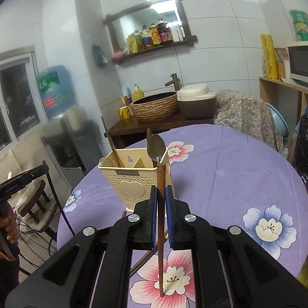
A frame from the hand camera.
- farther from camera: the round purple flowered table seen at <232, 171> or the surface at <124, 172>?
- The round purple flowered table seen at <232, 171>.
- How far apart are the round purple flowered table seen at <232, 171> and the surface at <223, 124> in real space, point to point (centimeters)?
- 48.6 centimeters.
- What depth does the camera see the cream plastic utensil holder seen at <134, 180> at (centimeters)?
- 27.7 centimeters.
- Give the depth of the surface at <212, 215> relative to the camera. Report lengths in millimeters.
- 289 millimeters.
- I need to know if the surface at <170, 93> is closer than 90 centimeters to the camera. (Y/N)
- N.
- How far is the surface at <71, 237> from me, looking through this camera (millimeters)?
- 314 millimeters.
